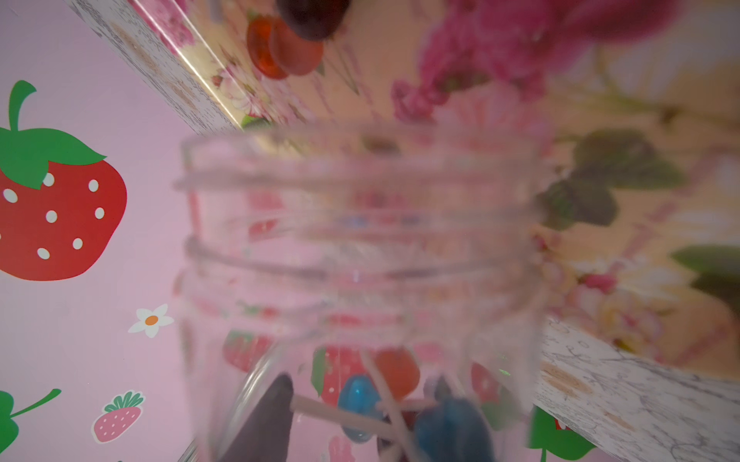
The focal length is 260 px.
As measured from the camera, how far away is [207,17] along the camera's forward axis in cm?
10.2

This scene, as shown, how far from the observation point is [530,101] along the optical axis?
0.053m

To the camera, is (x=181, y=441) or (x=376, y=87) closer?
(x=376, y=87)

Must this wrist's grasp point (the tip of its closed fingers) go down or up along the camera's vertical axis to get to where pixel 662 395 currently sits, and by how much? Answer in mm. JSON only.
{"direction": "down", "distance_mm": 25}

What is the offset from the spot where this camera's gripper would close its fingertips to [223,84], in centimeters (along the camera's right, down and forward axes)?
(-7.8, -13.3, 5.1)

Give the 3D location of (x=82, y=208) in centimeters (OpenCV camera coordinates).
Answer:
(-36.6, -3.9, 34.0)

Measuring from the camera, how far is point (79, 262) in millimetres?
362

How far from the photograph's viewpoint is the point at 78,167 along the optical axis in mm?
320

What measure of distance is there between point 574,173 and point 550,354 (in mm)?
179

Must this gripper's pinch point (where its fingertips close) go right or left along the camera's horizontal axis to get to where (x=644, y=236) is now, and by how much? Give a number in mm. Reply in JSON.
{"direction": "right", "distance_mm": 68}

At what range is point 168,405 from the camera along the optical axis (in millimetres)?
514

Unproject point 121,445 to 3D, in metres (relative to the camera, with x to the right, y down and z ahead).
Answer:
(-0.459, 0.370, 0.494)

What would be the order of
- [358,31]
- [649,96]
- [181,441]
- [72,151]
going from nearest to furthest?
[649,96], [358,31], [72,151], [181,441]

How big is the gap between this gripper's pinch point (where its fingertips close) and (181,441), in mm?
714

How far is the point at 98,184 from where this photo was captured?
33.7 cm

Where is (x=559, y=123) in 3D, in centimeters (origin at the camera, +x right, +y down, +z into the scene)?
(4.1, -2.3, 5.3)

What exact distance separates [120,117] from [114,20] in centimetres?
18.6

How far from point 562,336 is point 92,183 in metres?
0.514

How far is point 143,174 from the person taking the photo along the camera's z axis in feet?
1.187

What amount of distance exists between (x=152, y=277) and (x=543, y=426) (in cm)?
68.3

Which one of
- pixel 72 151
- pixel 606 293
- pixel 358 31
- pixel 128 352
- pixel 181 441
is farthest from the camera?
pixel 181 441

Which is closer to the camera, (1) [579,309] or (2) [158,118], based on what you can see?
(1) [579,309]

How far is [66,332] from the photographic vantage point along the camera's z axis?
0.387 m

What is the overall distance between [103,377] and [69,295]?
0.522 ft

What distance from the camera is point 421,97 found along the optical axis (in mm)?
69

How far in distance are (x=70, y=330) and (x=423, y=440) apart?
55.5 centimetres
